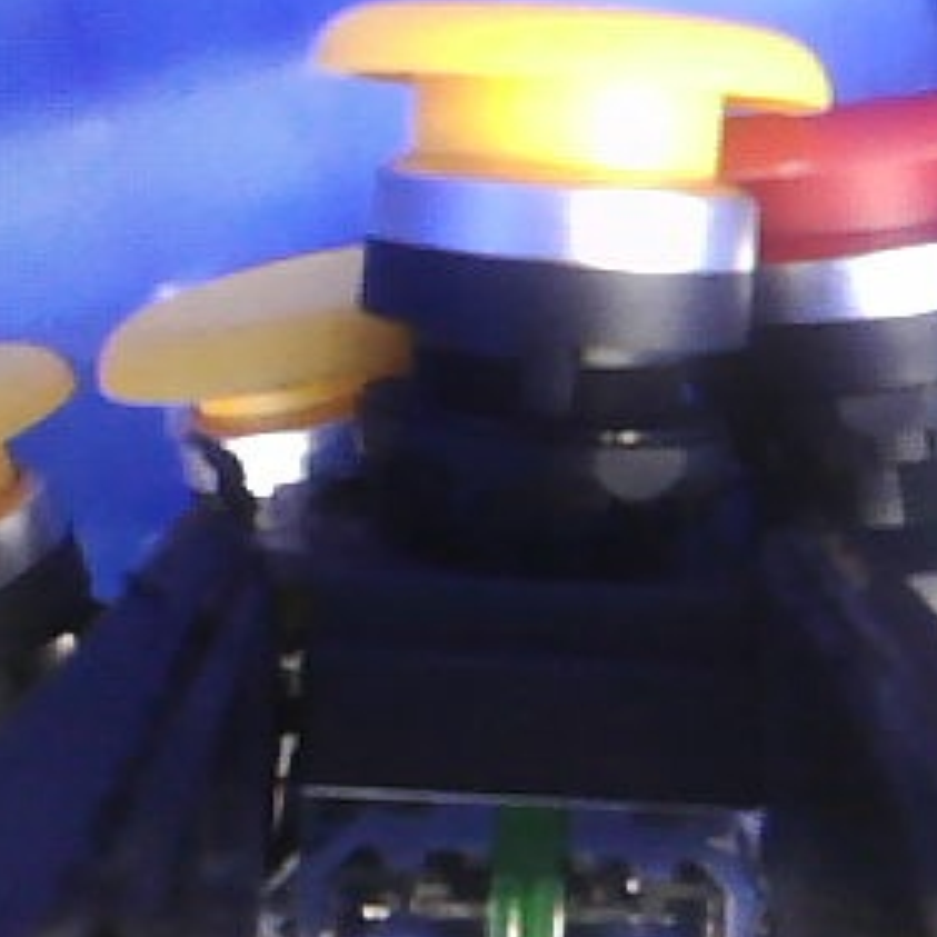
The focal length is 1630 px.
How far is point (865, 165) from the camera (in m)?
0.132
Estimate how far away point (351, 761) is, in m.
0.107
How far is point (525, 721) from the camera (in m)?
0.106
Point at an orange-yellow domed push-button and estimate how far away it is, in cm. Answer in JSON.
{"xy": [555, 95], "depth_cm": 11.2}
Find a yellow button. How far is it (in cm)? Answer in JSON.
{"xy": [268, 348], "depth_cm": 13.9}
